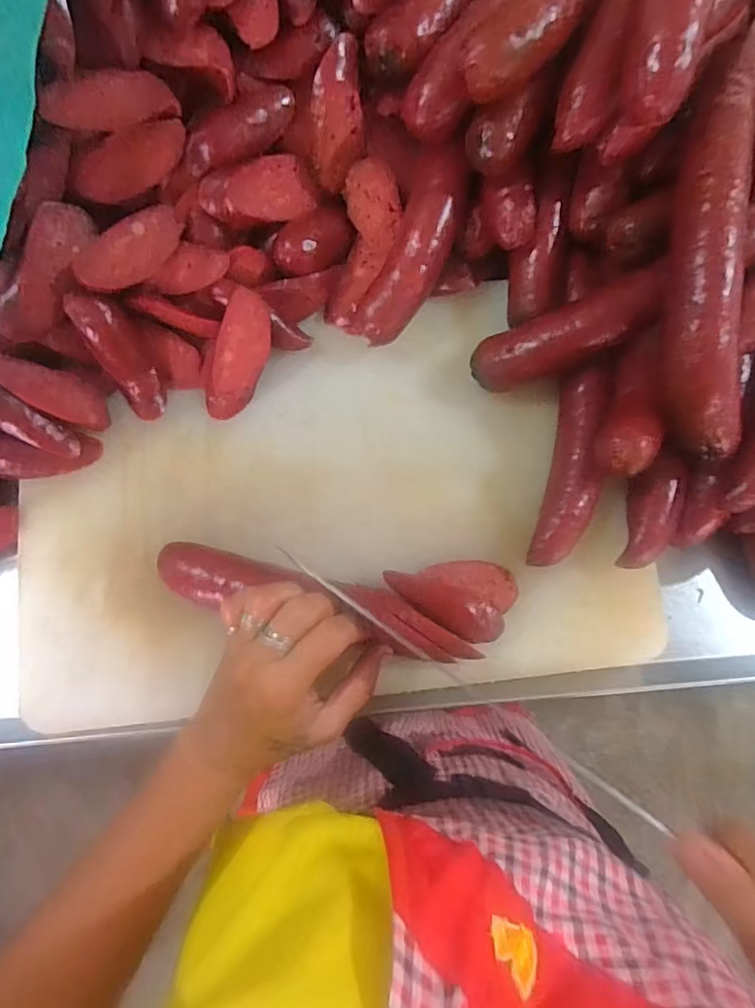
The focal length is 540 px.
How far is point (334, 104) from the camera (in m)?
0.340
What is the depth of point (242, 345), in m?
0.372
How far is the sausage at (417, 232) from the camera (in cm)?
38.0
